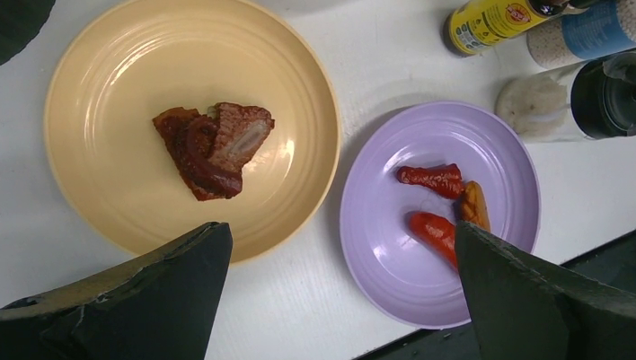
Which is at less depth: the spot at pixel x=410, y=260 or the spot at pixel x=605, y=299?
spot at pixel x=605, y=299
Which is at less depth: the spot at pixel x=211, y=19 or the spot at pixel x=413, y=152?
spot at pixel x=211, y=19
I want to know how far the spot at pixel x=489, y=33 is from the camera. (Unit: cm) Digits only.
30.2
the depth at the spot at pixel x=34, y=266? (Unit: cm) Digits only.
28.9
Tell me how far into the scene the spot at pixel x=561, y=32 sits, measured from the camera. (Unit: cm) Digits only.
33.1
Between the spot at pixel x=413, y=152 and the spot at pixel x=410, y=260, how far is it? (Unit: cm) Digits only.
9.8
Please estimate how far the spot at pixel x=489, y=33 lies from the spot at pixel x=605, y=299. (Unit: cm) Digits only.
28.2
